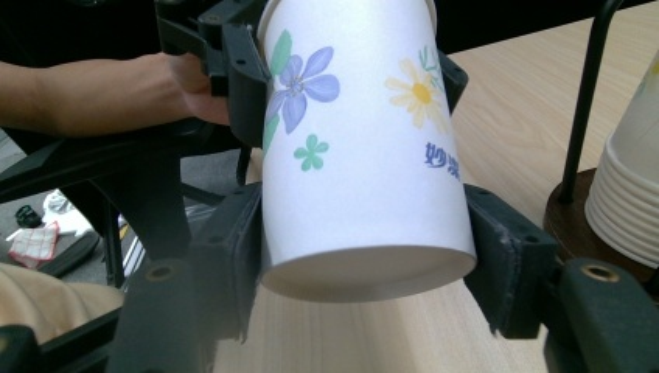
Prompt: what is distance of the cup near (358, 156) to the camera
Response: Around 6.8 centimetres

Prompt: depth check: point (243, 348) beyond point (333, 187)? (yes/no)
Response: Yes

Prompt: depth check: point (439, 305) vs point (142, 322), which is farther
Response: Point (439, 305)

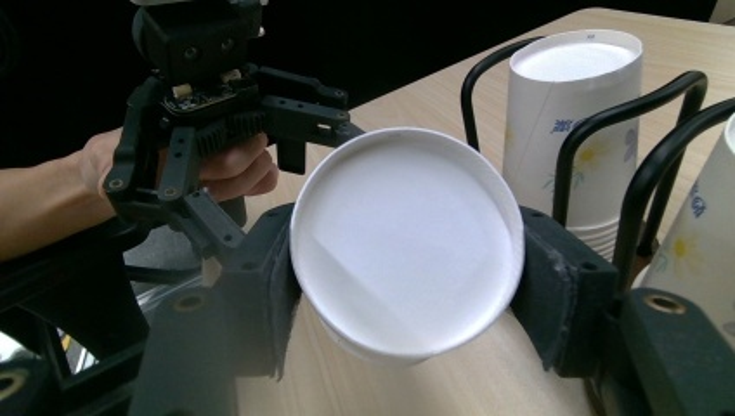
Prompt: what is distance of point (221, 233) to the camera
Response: Around 14.0 centimetres

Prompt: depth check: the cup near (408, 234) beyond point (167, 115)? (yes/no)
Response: No

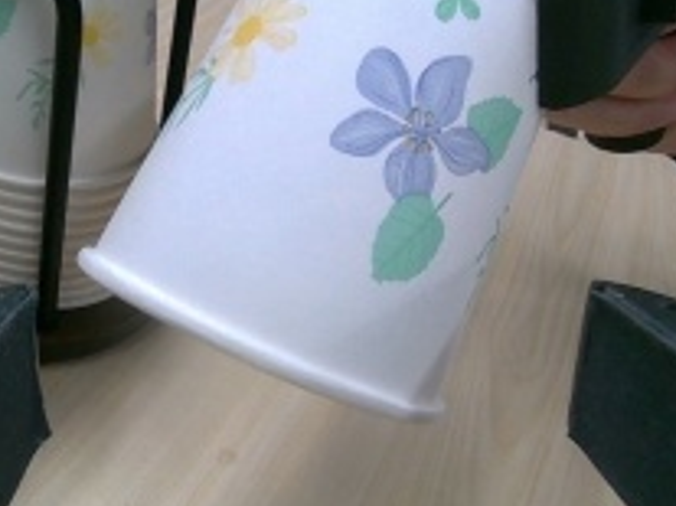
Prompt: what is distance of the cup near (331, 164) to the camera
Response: Around 10.0 centimetres

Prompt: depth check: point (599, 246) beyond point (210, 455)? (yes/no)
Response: Yes

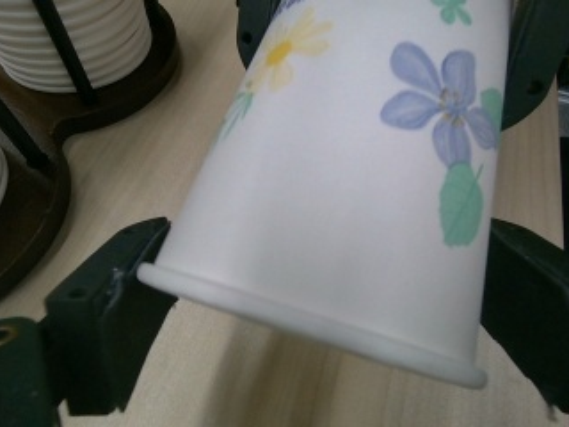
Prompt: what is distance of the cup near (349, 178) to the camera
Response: Around 5.2 centimetres

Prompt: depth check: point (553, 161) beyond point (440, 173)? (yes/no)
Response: Yes

